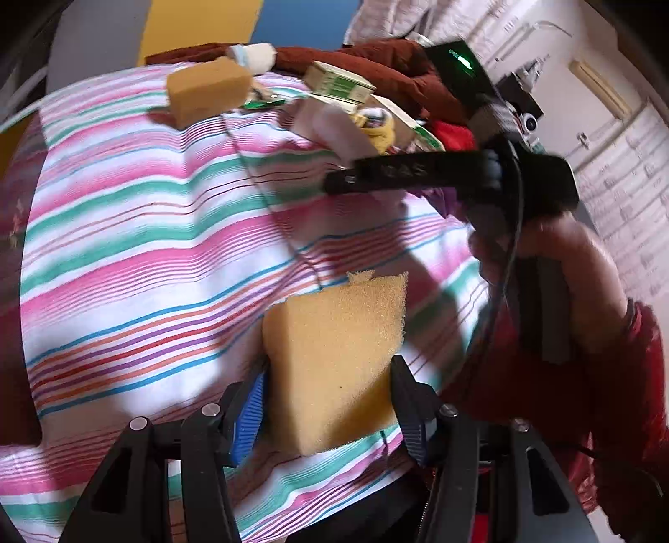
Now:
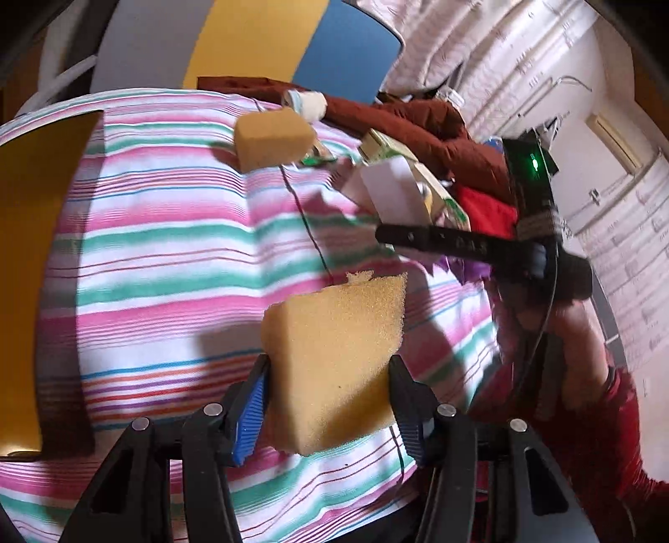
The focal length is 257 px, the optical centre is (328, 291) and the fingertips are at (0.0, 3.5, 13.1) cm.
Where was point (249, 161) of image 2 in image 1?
[182, 115]
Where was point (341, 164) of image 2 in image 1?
[291, 104]
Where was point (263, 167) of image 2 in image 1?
[202, 120]
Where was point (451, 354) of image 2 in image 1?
[437, 293]
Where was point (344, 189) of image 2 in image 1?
[293, 127]
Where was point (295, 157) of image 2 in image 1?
[235, 103]
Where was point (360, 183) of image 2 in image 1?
[307, 116]
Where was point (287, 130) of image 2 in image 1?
[219, 76]
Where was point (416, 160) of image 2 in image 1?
[376, 91]
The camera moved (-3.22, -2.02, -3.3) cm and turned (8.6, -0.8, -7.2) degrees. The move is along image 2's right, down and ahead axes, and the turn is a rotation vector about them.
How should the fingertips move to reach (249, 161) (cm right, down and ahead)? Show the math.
Same point in image 1: (182, 115)
Lens distortion: too large to triangulate
Depth by eye ~ 22.5 cm
Right of the camera ~ -8.0 cm
Down from the camera ~ -13.0 cm
Offset = (right, down, depth) - fingertips = (-8.0, -13.0, 22.5) - (0.0, 3.5, 13.1) = (-8.0, -16.5, 9.4) cm
Would closing now pinch that exact spot? no
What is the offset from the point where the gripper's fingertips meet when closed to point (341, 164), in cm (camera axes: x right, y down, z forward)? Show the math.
Same point in image 1: (291, 104)
Lens distortion: too large to triangulate
Depth by eye ~ 30.7 cm
Right of the camera ~ 1.7 cm
Down from the camera ~ -16.5 cm
Offset = (right, down, depth) - fingertips = (1.7, -16.5, 30.7) - (0.0, 3.5, 13.1) = (1.7, -20.0, 17.6) cm
Would closing now pinch that exact spot? no
